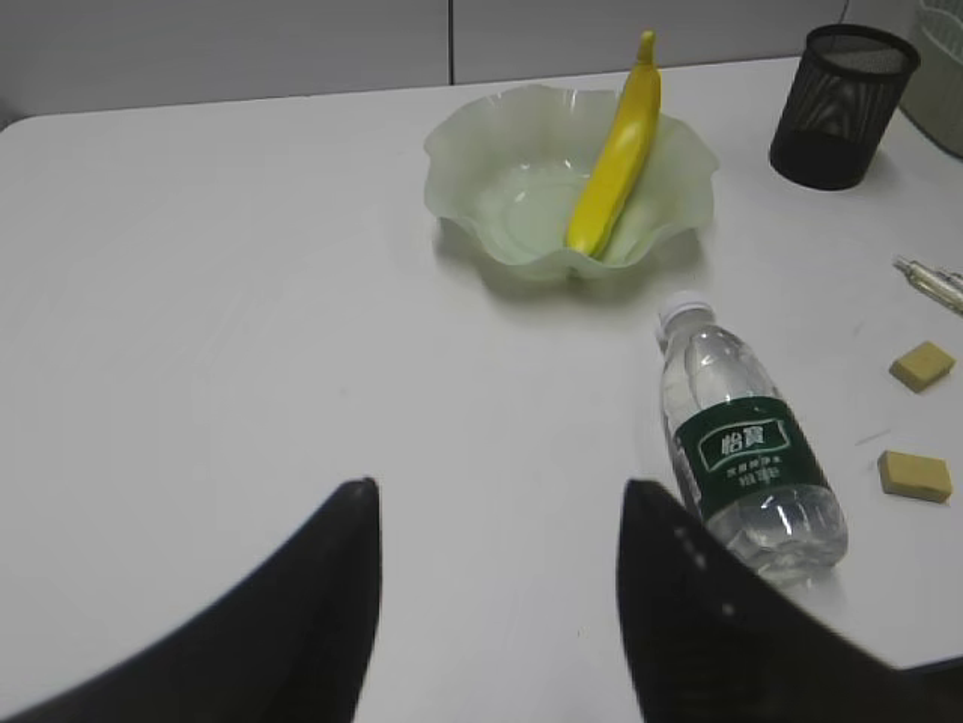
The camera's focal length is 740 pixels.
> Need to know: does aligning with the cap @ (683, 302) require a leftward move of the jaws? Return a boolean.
false
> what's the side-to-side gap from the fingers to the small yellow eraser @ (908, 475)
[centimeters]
22.6 centimeters to the right
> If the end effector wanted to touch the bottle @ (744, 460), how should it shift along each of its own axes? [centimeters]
12.4 centimeters to the right, 11.1 centimeters down, 21.8 centimeters forward
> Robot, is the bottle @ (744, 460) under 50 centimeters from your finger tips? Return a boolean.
true
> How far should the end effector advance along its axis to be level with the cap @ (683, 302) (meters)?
0.334 meters
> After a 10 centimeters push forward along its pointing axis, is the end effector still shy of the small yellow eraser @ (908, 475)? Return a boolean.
true
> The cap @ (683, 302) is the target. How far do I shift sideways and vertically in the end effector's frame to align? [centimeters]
11.9 centimeters to the right, 6.9 centimeters down
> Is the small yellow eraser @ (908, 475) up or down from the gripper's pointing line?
down
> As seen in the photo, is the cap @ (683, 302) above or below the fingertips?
above
